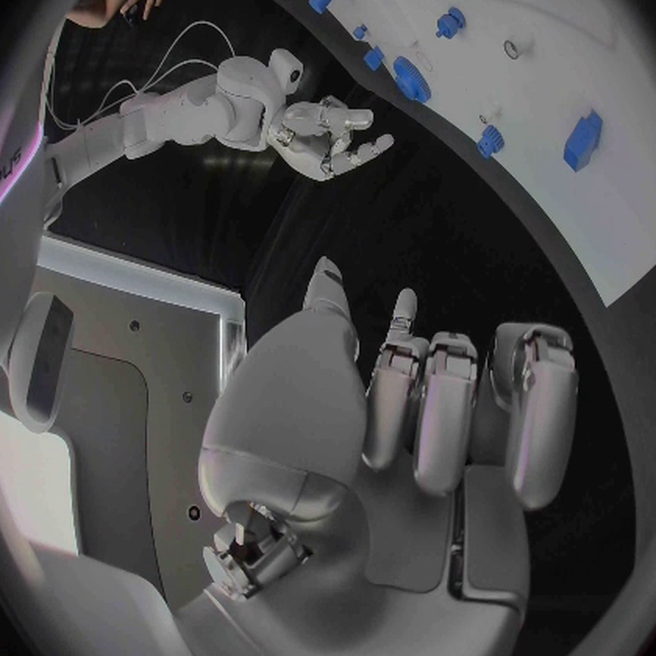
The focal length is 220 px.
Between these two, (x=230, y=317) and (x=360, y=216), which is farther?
(x=230, y=317)

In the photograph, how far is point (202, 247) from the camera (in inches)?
54.15

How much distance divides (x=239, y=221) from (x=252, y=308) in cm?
52.5

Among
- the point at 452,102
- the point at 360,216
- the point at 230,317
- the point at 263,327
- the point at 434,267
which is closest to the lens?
the point at 452,102

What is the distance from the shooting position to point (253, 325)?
1510 mm

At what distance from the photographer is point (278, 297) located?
1159 millimetres

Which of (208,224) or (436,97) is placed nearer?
(436,97)

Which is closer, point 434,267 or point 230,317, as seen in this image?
point 434,267

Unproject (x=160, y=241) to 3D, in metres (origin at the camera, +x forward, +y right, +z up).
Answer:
(1.233, -1.244, 0.488)

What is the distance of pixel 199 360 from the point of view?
1406mm

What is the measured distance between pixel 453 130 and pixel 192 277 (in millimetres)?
1887

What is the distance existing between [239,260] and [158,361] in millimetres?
871

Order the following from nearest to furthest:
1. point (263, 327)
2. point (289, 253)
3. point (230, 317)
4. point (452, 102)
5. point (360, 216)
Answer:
point (452, 102), point (360, 216), point (289, 253), point (263, 327), point (230, 317)

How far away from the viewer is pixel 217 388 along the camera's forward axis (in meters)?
1.398

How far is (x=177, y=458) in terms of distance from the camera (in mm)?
1082

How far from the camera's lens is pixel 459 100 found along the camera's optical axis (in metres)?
0.144

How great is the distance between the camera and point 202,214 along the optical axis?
1.182 m

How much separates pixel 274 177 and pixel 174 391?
130.6 centimetres

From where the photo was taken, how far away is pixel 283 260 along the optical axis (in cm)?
114.9

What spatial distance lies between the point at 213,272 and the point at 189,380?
0.711 m

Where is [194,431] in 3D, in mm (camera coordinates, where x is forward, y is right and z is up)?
(1201, -892, -558)

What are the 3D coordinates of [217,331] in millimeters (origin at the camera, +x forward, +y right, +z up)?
(1557, -869, -30)

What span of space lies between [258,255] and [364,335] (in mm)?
1174
